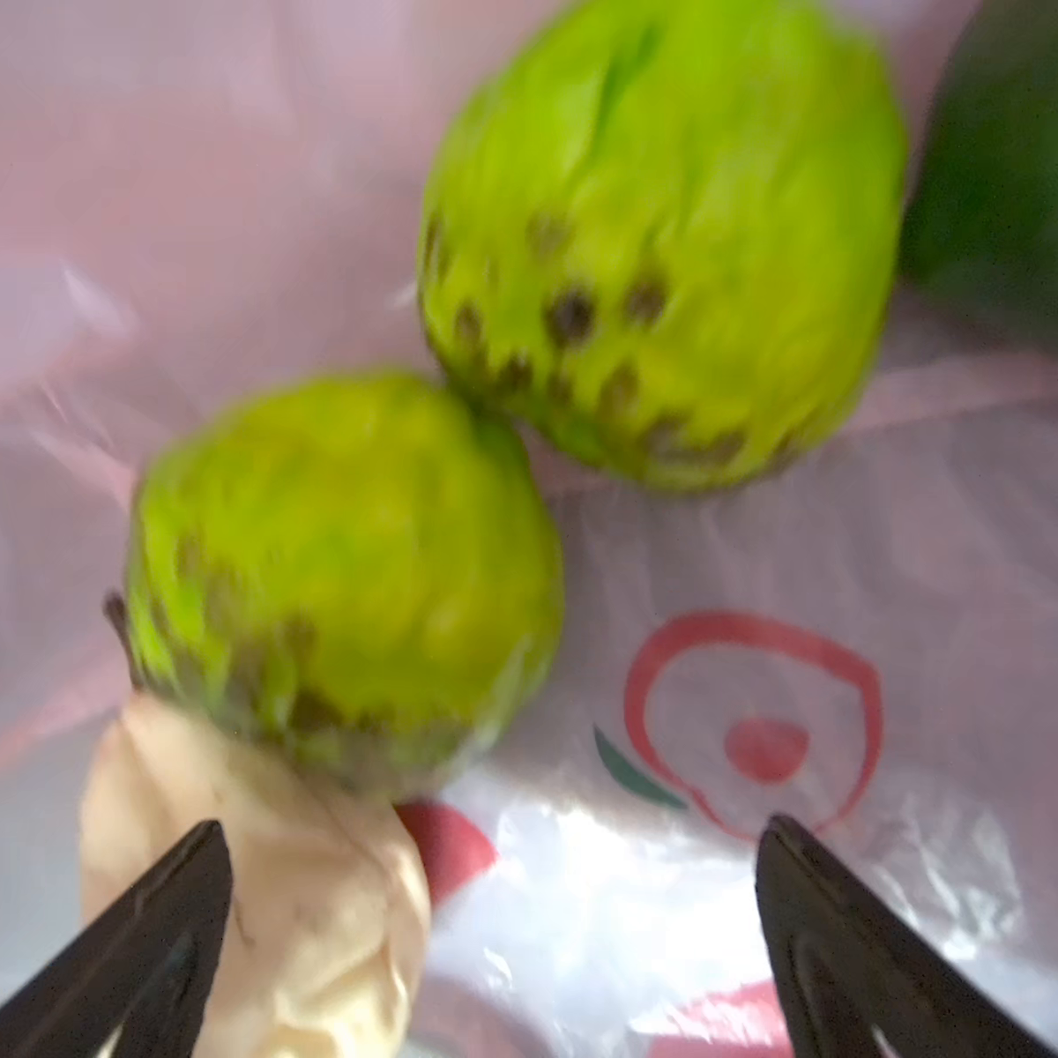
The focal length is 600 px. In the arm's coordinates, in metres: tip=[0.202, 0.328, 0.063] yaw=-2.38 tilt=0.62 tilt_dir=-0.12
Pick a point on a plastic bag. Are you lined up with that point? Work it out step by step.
Plastic bag: pixel (17, 226)
Spot straight below the gripper: (565, 744)
Offset right in the image ≈ -0.201 m
Offset up in the image ≈ 0.147 m
Image right, in the arm's axes = (cos(yaw), sin(yaw)) = (cos(-2.38), sin(-2.38)) = (-0.724, -0.690)
Image up, in the arm's axes = (-sin(yaw), cos(yaw)) = (0.690, -0.724)
Move = offset right × image right + offset up × image up = -0.201 × (-0.724, -0.690) + 0.147 × (0.690, -0.724) = (0.247, 0.032) m
New position = tip + move = (0.202, 0.328) + (0.247, 0.032) = (0.449, 0.360) m
Distance to move = √(0.247² + 0.032²) = 0.249 m
Lined up (within 0.02 m)? 0.249 ≥ 0.02, so no
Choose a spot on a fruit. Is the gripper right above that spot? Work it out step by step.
Fruit: pixel (658, 233)
Spot straight below the gripper: (565, 744)
Offset right in the image ≈ 0.030 m
Offset up in the image ≈ 0.081 m
Image right, in the arm's axes = (cos(yaw), sin(yaw)) = (cos(-2.38), sin(-2.38)) = (-0.724, -0.690)
Image up, in the arm's axes = (-sin(yaw), cos(yaw)) = (0.690, -0.724)
Move = offset right × image right + offset up × image up = 0.030 × (-0.724, -0.690) + 0.081 × (0.690, -0.724) = (0.034, -0.079) m
New position = tip + move = (0.202, 0.328) + (0.034, -0.079) = (0.236, 0.249) m
Distance to move = √(0.034² + (-0.079)²) = 0.086 m
Lined up (within 0.02 m)? 0.086 ≥ 0.02, so no
